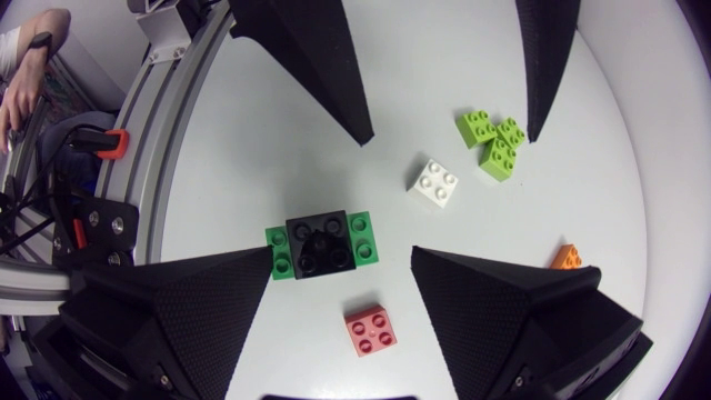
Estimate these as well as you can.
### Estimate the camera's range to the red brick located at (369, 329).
It's 165 mm away.

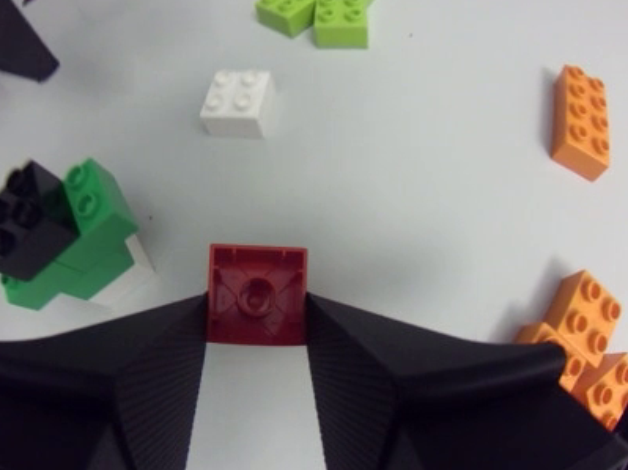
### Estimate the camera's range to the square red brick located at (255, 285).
It's 114 mm away.

